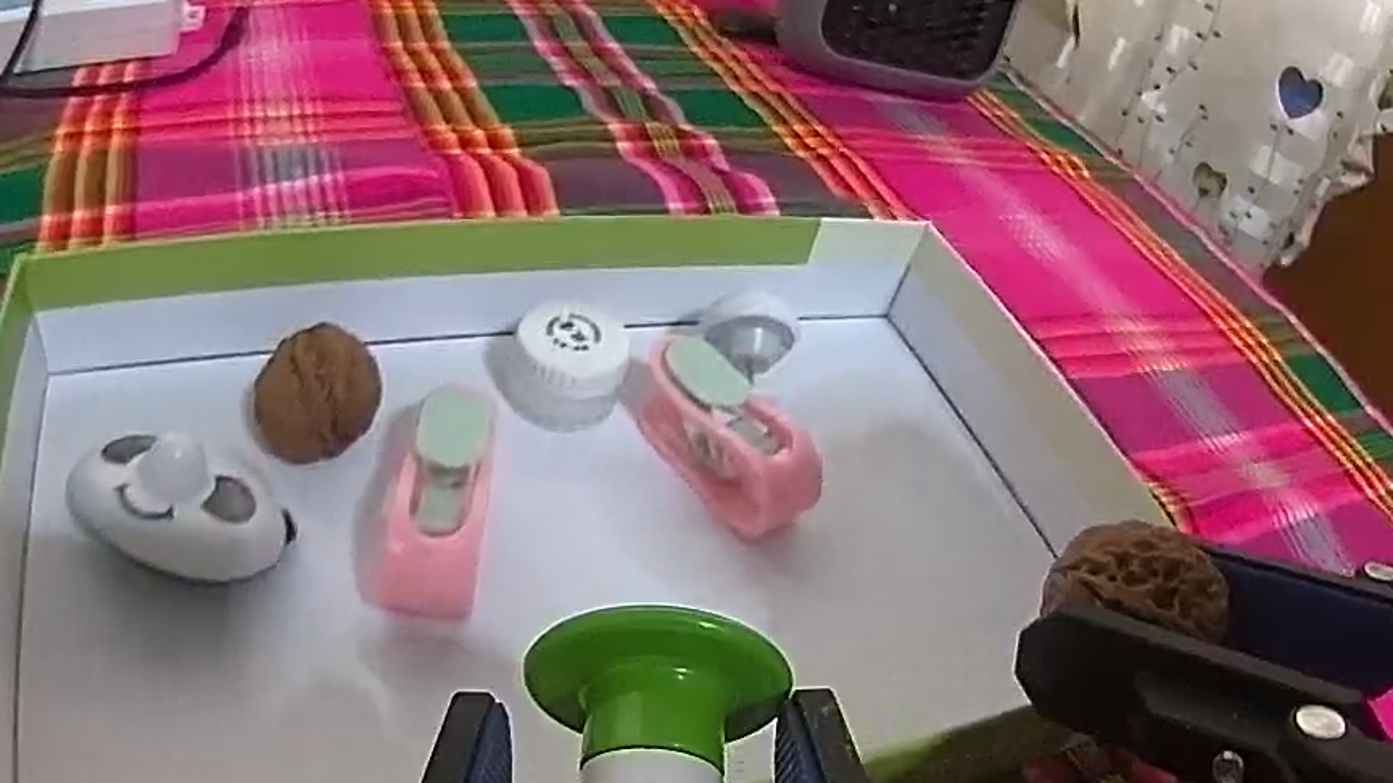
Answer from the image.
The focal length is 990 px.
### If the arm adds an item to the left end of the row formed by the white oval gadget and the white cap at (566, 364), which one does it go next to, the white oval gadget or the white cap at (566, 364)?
the white oval gadget

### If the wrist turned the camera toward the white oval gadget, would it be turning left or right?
left

